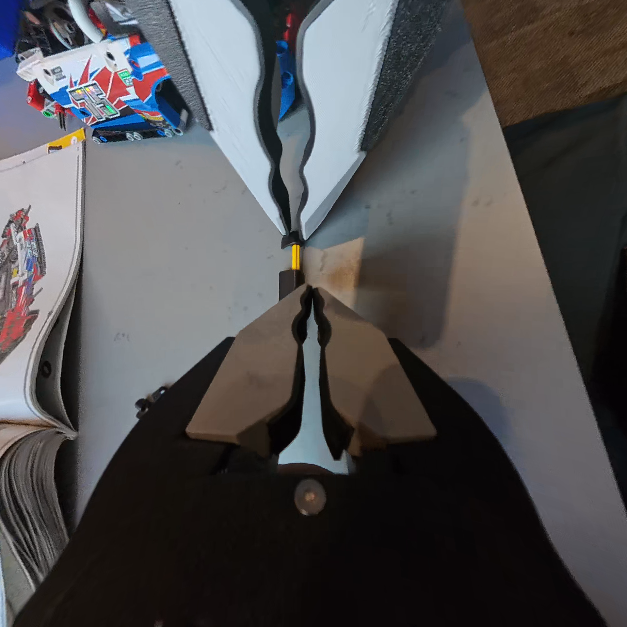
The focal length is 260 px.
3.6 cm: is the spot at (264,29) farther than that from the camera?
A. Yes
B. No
A
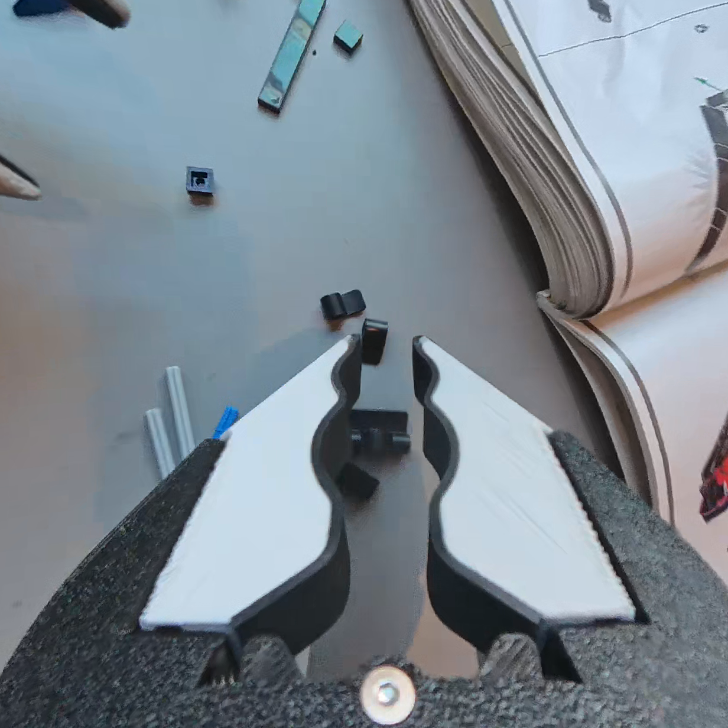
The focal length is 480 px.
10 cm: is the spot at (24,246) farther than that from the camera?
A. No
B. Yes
B
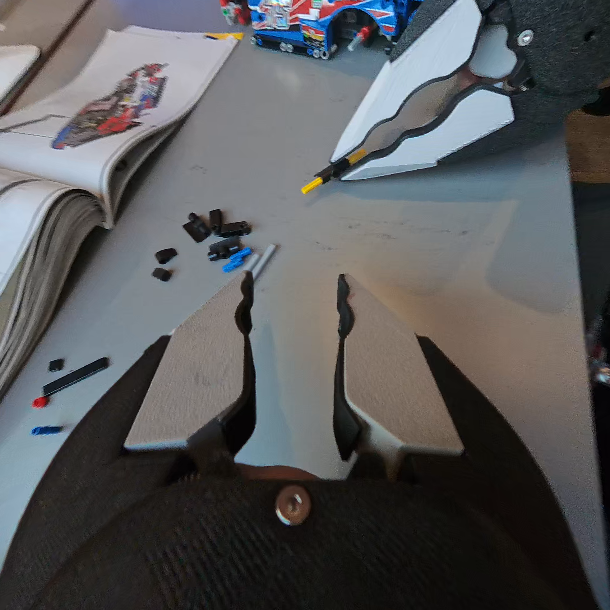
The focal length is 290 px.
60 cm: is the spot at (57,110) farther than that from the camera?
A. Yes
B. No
B
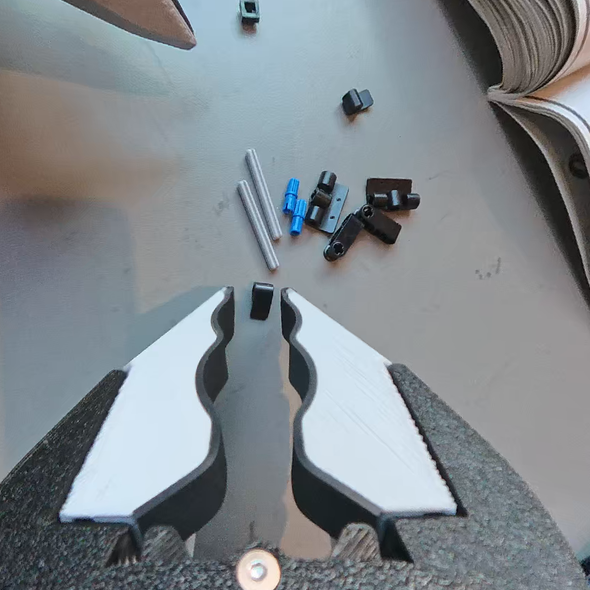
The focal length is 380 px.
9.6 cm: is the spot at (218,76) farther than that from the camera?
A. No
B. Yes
B
